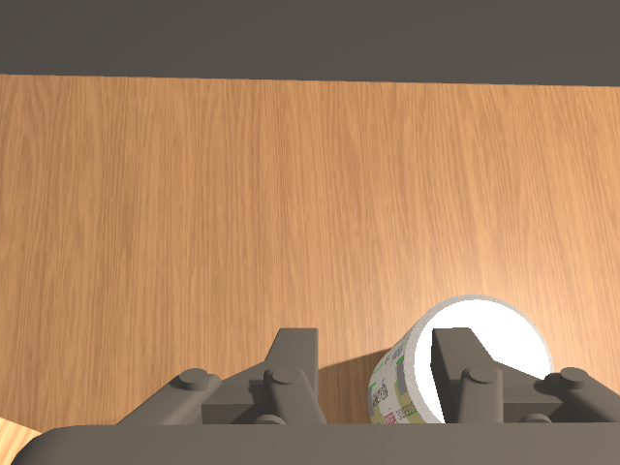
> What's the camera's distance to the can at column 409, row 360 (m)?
0.347 m
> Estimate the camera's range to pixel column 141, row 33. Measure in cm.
140.5 cm
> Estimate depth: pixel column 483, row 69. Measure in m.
1.454 m
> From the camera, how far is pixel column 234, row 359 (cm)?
44.7 cm
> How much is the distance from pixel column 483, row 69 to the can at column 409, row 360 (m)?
1.207 m
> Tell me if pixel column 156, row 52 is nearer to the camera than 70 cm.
nope
